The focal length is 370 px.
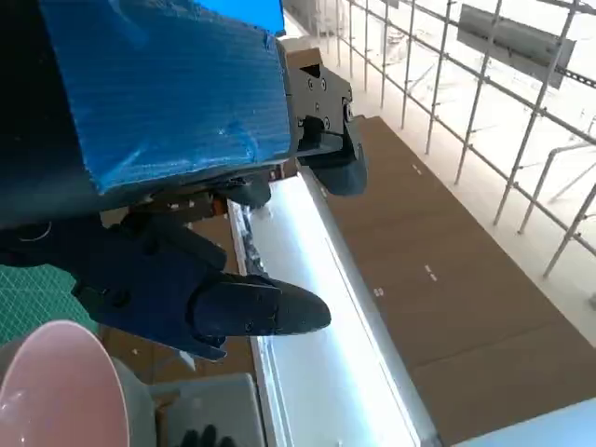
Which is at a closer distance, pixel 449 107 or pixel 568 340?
pixel 568 340

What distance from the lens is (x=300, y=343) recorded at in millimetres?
2245

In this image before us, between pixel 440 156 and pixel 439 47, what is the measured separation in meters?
1.027

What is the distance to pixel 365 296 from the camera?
90.45 inches

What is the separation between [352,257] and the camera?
2.462m

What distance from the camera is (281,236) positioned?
309.5 centimetres

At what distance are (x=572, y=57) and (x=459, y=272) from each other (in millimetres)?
1538

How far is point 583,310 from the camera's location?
2.250 m

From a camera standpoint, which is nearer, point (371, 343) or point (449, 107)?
point (371, 343)

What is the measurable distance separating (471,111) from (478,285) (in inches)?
68.92

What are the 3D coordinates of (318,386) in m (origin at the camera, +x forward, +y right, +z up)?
(2.043, 0.124, -0.904)

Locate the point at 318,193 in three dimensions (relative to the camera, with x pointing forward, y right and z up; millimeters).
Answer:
(3033, 183, 270)

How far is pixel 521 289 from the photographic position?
2153 millimetres

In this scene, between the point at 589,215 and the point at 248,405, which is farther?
the point at 589,215

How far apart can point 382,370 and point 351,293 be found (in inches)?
21.34

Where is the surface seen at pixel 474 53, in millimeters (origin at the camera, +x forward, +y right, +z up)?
(3056, 1500, 1456)

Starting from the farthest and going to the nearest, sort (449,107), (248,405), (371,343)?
1. (449,107)
2. (371,343)
3. (248,405)

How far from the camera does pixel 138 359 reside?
6.396ft

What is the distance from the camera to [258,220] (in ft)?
10.748

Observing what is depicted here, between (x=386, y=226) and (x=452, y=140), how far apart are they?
4.706 ft

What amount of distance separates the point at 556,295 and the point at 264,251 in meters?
2.066

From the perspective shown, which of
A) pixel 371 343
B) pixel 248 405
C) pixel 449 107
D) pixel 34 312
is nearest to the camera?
pixel 34 312

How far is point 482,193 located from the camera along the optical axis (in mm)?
3166
